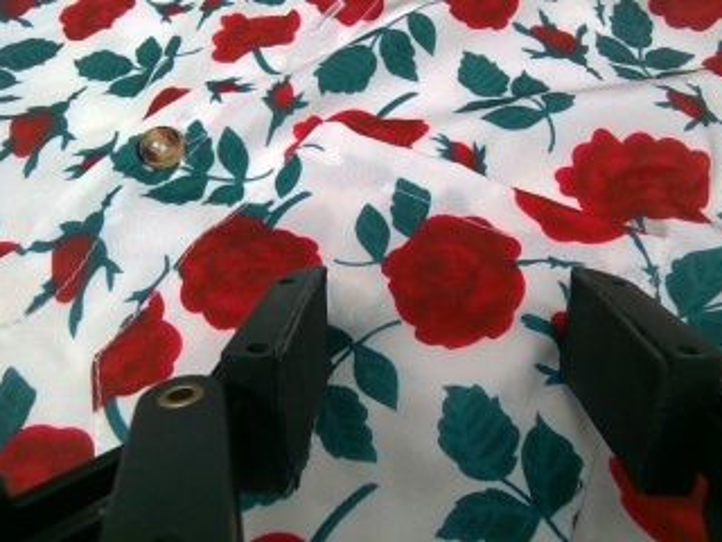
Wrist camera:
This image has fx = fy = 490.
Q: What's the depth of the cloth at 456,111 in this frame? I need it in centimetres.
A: ~14.5cm
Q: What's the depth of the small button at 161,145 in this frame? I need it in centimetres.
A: ~14.1cm
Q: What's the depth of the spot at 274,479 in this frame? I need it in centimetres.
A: ~7.1cm
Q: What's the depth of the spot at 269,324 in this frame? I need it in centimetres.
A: ~7.5cm
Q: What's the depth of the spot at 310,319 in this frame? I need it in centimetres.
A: ~8.3cm
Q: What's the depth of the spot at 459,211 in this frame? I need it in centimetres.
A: ~12.5cm
